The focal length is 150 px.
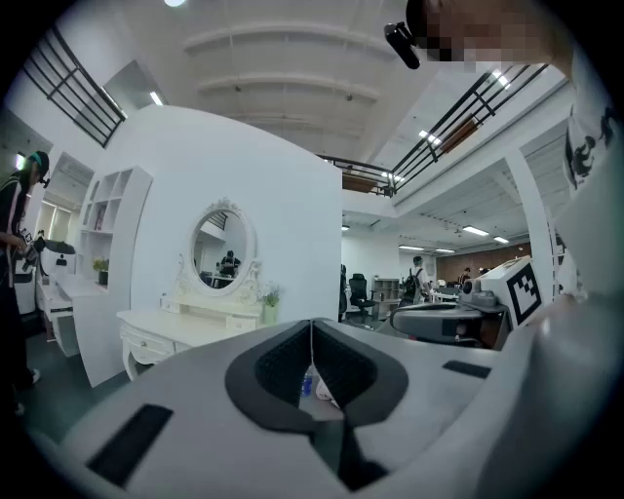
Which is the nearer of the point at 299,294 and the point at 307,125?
the point at 299,294

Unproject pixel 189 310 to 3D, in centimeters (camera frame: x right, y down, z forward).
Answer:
(-84.0, 41.9, 78.9)

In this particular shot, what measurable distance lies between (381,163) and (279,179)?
178.51 inches

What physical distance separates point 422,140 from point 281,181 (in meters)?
3.11

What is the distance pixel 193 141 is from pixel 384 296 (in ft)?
17.16

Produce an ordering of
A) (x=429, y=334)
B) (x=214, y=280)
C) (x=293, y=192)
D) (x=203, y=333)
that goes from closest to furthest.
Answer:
1. (x=429, y=334)
2. (x=203, y=333)
3. (x=214, y=280)
4. (x=293, y=192)

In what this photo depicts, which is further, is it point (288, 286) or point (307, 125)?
point (307, 125)

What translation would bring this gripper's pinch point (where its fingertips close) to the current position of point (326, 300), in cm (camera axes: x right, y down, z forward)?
(9.1, 32.9, 94.4)

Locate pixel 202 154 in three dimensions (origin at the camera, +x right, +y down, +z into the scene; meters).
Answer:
(-1.028, -0.884, 1.038)

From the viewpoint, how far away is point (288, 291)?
1000 millimetres

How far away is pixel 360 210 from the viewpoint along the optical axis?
3.35 meters

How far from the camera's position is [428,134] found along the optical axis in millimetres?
1986

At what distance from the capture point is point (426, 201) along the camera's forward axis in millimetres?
2212

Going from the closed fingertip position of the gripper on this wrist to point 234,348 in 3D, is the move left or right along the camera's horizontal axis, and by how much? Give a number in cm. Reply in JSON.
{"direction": "left", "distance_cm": 4.7}

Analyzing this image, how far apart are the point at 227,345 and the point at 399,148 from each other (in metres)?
5.32

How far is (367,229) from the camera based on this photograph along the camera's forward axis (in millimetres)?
4374

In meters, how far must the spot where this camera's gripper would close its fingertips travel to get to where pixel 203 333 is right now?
0.88

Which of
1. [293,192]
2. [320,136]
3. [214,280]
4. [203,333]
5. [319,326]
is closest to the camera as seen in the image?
[319,326]

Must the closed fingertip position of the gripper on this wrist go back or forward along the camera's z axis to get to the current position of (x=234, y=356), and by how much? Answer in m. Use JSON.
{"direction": "back", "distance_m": 0.056}

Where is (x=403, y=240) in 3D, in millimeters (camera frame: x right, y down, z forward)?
(3293, -328, 4875)

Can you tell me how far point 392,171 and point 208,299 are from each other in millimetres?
4348

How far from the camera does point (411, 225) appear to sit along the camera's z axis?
371.3cm

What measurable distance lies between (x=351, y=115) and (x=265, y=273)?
4951 mm

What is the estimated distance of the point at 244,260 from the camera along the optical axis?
0.96 metres

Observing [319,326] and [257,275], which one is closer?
[319,326]

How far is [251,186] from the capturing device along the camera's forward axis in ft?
3.50

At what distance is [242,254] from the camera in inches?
39.45
